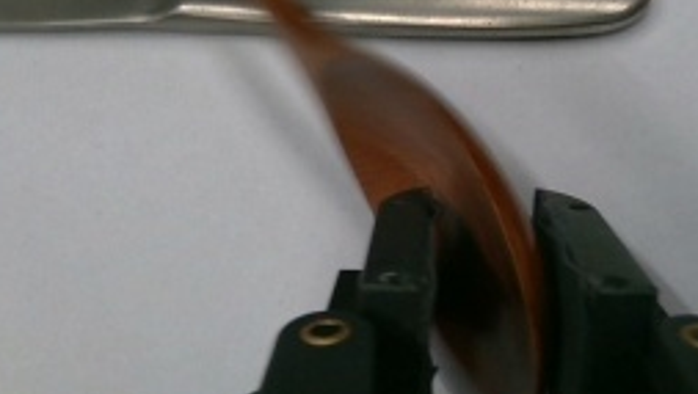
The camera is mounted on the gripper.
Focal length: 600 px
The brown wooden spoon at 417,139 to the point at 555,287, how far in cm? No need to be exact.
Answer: 4
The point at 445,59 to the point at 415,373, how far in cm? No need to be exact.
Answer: 8
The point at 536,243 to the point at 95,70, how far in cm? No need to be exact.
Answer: 12
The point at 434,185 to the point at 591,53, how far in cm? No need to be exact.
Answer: 5
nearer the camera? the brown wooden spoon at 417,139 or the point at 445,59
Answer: brown wooden spoon at 417,139
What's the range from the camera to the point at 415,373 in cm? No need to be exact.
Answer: 7
